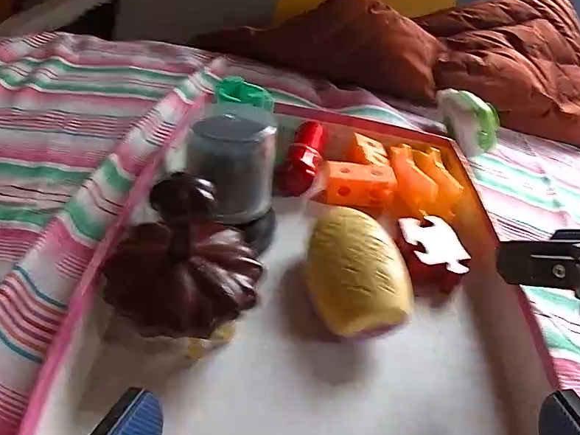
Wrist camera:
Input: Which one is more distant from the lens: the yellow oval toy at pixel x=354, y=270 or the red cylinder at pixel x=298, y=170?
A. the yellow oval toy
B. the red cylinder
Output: B.
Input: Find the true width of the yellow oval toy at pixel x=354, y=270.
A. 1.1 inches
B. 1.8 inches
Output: B.
